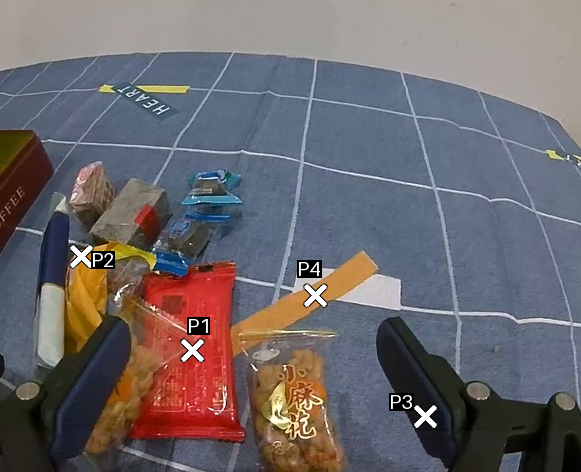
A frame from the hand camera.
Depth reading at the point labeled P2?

7.0 inches

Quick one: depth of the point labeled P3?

2.9 inches

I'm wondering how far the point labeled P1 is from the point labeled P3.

5.5 inches

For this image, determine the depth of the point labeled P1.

7.1 inches

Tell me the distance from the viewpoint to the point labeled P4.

8.8 inches

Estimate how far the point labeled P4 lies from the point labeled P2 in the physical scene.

5.9 inches

